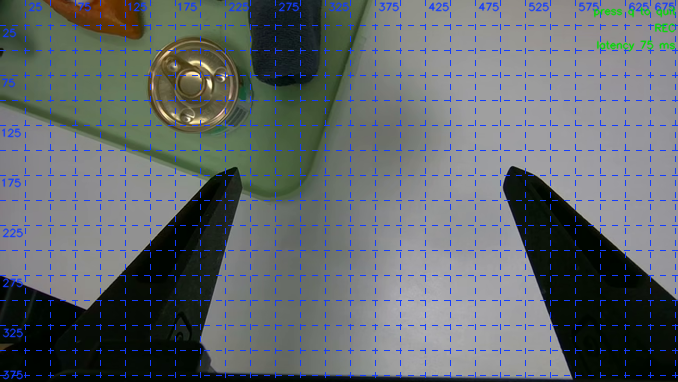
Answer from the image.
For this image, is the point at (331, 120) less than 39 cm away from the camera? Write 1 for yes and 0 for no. 1
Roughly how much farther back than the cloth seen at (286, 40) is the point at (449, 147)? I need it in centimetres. about 4.3 cm
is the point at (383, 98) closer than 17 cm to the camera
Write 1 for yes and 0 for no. 0
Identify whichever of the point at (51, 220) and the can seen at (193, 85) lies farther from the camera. the point at (51, 220)
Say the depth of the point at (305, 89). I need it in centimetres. about 26.4 cm
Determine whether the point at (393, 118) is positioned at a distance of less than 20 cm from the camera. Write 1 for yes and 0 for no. 0
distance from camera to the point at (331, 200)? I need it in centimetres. about 26.6 cm
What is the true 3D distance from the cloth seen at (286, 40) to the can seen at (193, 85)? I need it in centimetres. about 7.4 cm
